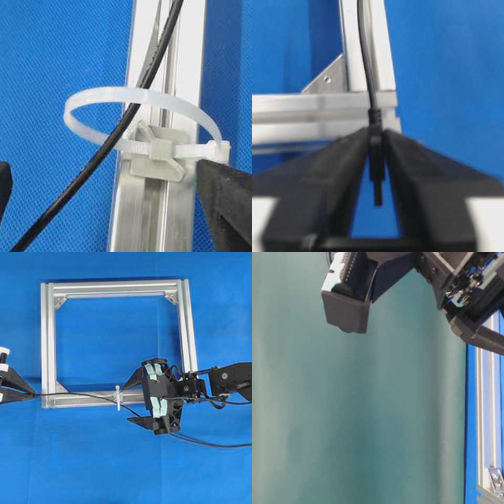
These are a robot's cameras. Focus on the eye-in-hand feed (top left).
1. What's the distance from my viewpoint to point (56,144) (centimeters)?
22.2
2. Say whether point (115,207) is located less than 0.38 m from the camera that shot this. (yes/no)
Yes.
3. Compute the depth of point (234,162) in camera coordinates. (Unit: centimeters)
22.3
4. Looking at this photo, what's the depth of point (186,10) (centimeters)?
21.9
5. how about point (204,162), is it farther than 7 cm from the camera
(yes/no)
Yes.
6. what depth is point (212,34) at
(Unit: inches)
9.6
